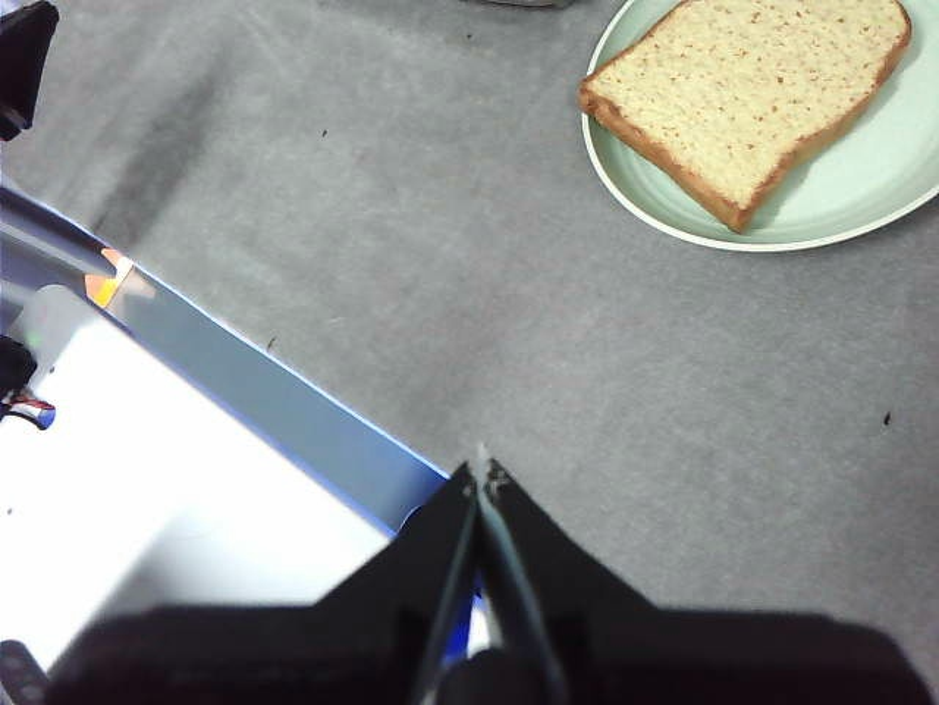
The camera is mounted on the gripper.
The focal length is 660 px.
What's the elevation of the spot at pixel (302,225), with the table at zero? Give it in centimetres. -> It's 0.0 cm up.
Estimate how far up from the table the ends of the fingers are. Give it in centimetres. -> I'd estimate 20.4 cm.
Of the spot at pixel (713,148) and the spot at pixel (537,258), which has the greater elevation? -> The spot at pixel (713,148) is higher.
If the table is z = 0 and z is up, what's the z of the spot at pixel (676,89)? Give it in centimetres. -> It's 2.8 cm up.
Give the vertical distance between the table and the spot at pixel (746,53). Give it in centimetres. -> Its height is 2.3 cm.
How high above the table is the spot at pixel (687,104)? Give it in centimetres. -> Its height is 2.7 cm.
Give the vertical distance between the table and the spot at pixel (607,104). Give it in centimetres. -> It's 3.4 cm up.
